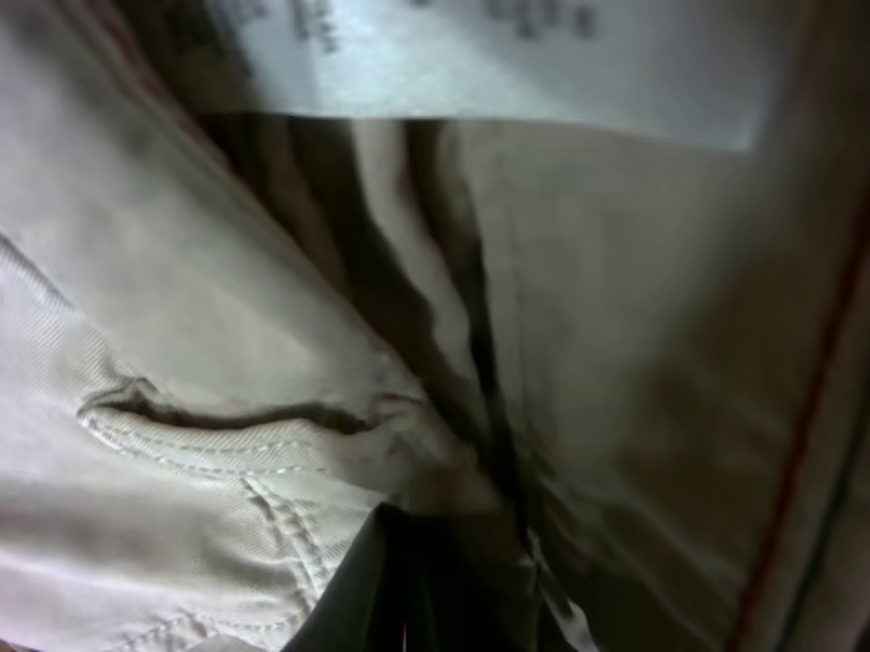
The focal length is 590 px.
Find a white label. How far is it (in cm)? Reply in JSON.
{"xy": [660, 69], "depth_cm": 5.1}
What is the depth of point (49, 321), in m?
0.094
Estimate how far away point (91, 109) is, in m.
0.070
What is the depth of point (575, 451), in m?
0.078
